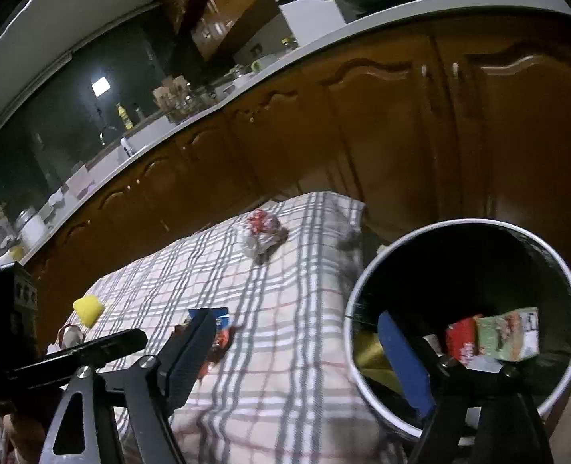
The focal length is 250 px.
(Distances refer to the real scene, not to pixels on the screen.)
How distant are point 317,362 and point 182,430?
0.486ft

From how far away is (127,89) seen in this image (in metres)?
1.552

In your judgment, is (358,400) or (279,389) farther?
(279,389)

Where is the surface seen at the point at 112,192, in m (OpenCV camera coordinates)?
(-1.074, -0.261, 1.235)

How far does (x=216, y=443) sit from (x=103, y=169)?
2.104 m

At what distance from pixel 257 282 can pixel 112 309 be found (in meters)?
0.390

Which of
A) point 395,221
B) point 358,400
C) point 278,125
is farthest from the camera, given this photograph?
point 278,125

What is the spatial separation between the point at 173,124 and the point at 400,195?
1.722 m

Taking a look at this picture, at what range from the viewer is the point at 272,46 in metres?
1.430

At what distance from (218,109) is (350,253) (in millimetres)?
1472

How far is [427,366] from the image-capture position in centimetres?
6.5

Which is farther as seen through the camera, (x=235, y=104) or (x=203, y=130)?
(x=203, y=130)

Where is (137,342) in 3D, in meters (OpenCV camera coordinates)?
(-0.122, 0.088, 0.160)

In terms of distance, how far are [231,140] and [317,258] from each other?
1.457m

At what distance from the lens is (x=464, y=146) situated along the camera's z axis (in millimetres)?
406

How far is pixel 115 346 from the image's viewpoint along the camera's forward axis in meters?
0.143

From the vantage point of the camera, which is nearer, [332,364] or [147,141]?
[332,364]

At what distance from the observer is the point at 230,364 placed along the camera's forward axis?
0.214 metres

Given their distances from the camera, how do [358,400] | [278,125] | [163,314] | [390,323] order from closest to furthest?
[390,323]
[358,400]
[163,314]
[278,125]

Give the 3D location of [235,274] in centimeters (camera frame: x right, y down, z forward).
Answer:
(-7.2, 5.9, 34.2)

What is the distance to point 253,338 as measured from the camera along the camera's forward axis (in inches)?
9.27

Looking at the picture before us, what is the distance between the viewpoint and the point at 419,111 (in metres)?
0.453

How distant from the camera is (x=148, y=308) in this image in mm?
368
